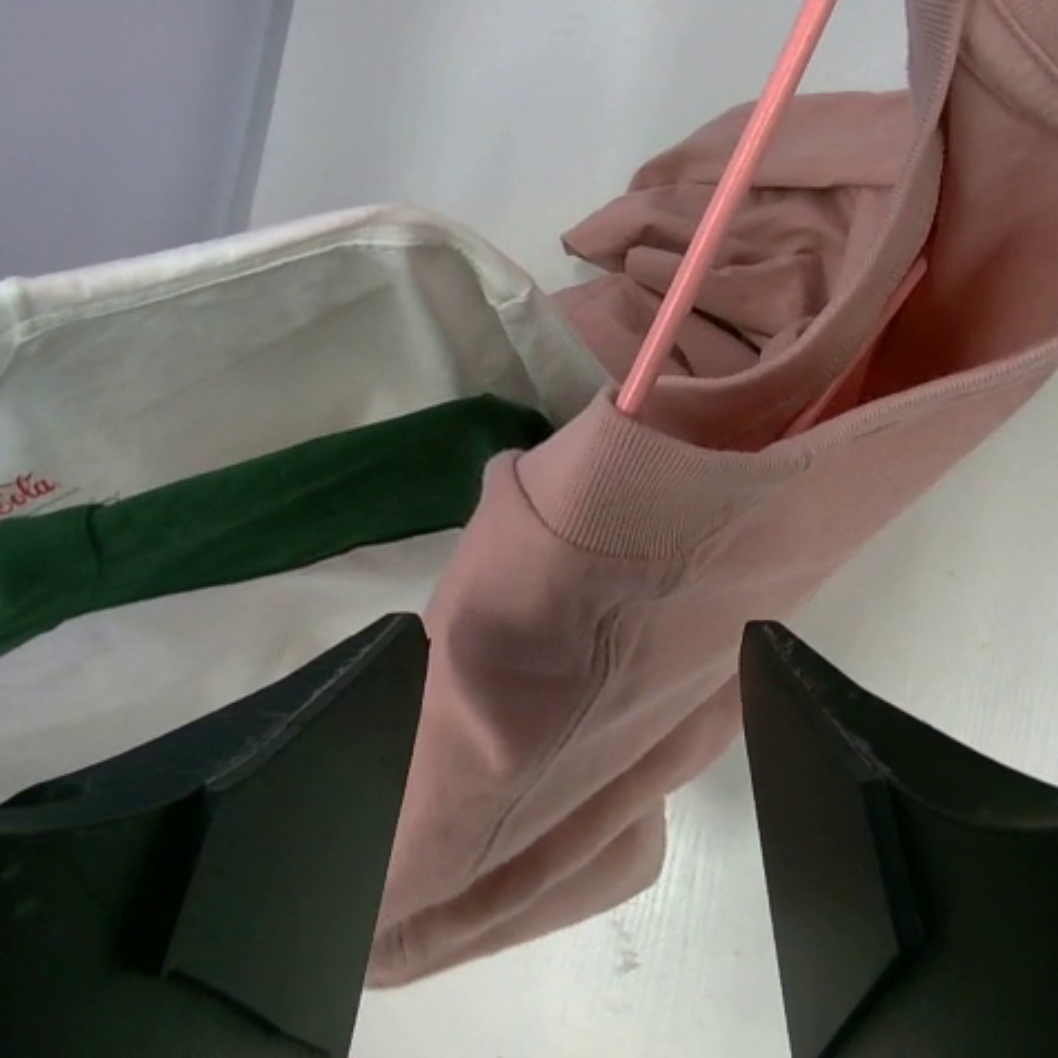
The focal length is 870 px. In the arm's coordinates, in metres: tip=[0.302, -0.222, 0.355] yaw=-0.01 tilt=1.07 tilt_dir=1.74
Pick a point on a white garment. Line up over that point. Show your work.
White garment: pixel (121, 378)
Going straight down, the gripper lands at: (585, 637)
Error right in the picture ≈ -0.195 m
Error up in the picture ≈ 0.093 m
Picture right, in the arm's axes = (cos(yaw), sin(yaw)) = (cos(-0.01), sin(-0.01)) = (1.000, -0.010)
Picture up, in the arm's axes = (-sin(yaw), cos(yaw)) = (0.010, 1.000)
Move = error right × picture right + error up × picture up = -0.195 × (1.000, -0.010) + 0.093 × (0.010, 1.000) = (-0.194, 0.095) m
Target = tip + move = (0.302, -0.222) + (-0.194, 0.095) = (0.108, -0.127) m
Distance to move = √((-0.194)² + 0.095²) = 0.216 m
Already lined up (within 0.02 m)? 0.216 ≥ 0.02, so no
